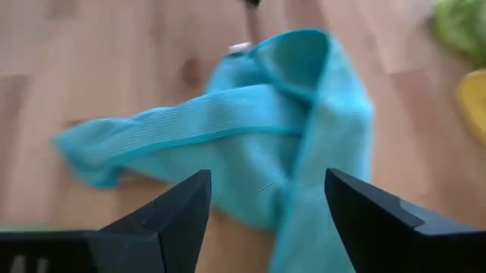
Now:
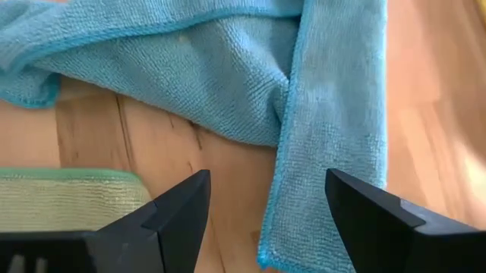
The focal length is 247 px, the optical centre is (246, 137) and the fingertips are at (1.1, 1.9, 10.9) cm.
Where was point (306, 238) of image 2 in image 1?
out of view
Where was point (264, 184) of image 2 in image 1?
[265, 260]
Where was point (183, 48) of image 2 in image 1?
[211, 154]
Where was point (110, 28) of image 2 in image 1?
[162, 142]
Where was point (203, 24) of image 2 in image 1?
[226, 138]
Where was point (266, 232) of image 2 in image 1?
out of view
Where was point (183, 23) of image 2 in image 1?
[212, 137]
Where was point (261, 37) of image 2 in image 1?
[269, 149]
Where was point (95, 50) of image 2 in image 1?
[150, 155]
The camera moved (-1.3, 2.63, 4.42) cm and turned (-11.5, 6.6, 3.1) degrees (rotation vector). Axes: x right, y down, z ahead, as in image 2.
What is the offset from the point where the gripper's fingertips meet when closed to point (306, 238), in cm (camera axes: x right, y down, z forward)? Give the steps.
Same point in image 1: out of view, so can't triangulate
Depth: about 12.1 cm
Right of the camera = (x - centre x) * depth / focal length = (306 - 246) * 12.1 / 247 = 2.9 cm
Down from the camera = (y - centre y) * depth / focal length = (238 - 137) * 12.1 / 247 = 4.9 cm
From the fingertips = (right, down, depth) - fingertips = (2.9, 4.9, 12.1) - (1.1, 1.9, 10.9) = (1.8, 3.0, 1.2) cm
Would closing now pinch that exact spot? no
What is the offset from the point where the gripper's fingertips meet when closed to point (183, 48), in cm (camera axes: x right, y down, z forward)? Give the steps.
Same point in image 1: (211, 154)
Lens distortion: small
With the camera's turn undone = (211, 154) rotated by (11.5, -6.6, -3.1) degrees = (181, 107)
Parallax in y = 107 - 48 = 59 px
Pixels from centre = 107 - 137 = -30 px
Depth = (focal length * move down - pixels from centre * move ahead) / parallax = (247 * 2.63 - (-30) * 4.42) / 59 = (649.61 - (-132.6)) / 59 = 782.21 / 59 = 13.3 cm
Right of the camera = (x - centre x) * depth / focal length = (183 - 246) * 13.3 / 247 = -3.4 cm
Down from the camera = (y - centre y) * depth / focal length = (48 - 137) * 13.3 / 247 = -4.8 cm
From the fingertips = (right, down, depth) - fingertips = (-3.4, -4.8, 13.3) - (1.1, 1.9, 10.9) = (-4.5, -6.7, 2.4) cm
Would closing now pinch that exact spot? no
